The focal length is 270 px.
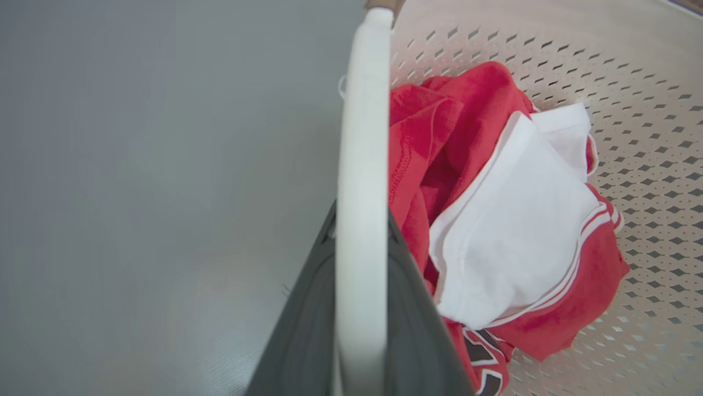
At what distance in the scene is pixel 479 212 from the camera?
145 mm

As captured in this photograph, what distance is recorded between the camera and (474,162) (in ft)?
0.465

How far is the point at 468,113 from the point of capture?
0.489 ft

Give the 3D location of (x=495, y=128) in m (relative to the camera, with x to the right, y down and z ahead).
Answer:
(0.079, -0.032, 0.144)

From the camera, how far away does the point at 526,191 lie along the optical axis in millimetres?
152

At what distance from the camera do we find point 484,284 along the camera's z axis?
0.151 m

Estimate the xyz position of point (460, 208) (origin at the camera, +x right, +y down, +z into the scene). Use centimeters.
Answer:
(5.9, 1.1, 14.2)

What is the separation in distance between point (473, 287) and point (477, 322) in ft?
0.069

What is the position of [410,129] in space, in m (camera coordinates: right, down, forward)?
(0.031, -0.030, 0.135)

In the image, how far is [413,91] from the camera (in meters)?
0.154

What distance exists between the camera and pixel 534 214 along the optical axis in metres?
0.157

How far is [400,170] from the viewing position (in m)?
0.126

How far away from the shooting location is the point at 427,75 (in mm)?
178
